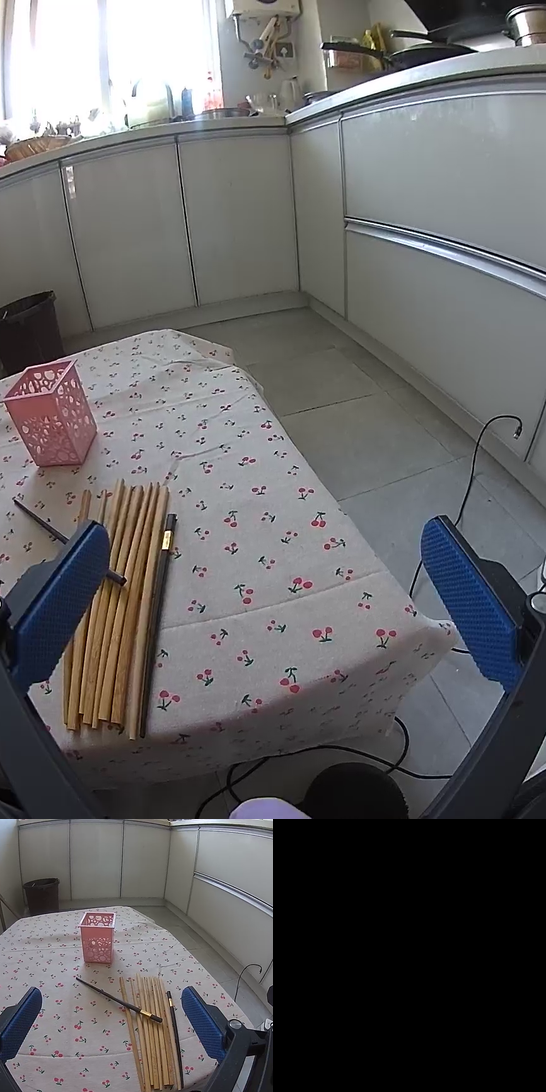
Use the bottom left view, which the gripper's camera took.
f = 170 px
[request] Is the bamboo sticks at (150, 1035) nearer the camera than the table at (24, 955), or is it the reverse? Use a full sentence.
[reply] Between the bamboo sticks at (150, 1035) and the table at (24, 955), the one closer to the camera is the bamboo sticks.
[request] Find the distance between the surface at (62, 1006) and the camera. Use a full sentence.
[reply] The z-distance from the camera to the surface at (62, 1006) is 290 millimeters.
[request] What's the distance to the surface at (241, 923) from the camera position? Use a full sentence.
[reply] From the viewpoint of this photo, the surface at (241, 923) is 744 millimeters away.
